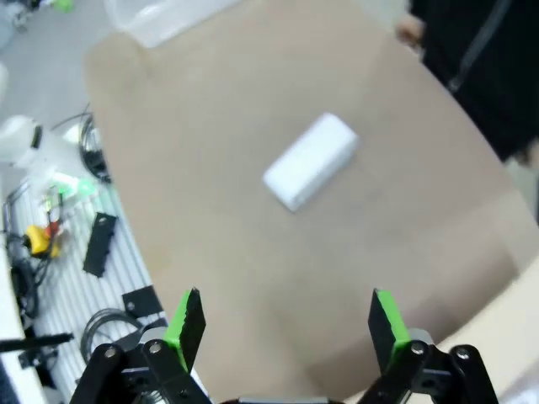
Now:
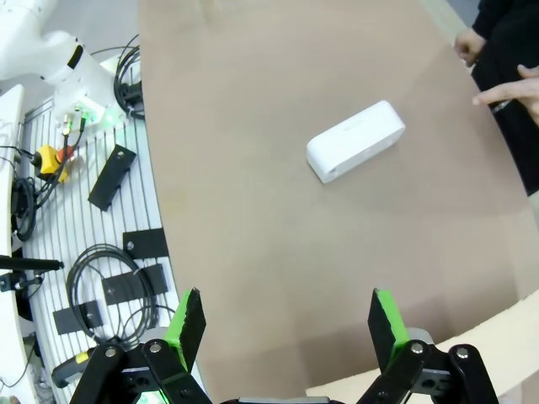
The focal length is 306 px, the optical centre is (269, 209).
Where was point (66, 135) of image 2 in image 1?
[48, 212]
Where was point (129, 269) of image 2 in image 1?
[135, 328]
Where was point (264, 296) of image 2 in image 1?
[260, 332]
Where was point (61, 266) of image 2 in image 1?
[72, 337]
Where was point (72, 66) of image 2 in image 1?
[36, 147]
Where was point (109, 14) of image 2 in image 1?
[68, 77]
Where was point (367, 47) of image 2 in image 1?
[308, 61]
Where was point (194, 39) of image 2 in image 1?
[142, 95]
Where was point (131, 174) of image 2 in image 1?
[116, 237]
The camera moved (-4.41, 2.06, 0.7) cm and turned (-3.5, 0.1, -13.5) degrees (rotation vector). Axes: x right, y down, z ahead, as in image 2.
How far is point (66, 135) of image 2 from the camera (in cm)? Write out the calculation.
Match in image 1: (48, 212)
Lens distortion: too large to triangulate
Depth by eye: about 60.8 cm
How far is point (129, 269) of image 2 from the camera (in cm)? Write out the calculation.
Match in image 1: (135, 328)
Lens distortion: too large to triangulate
Depth by eye: about 58.5 cm
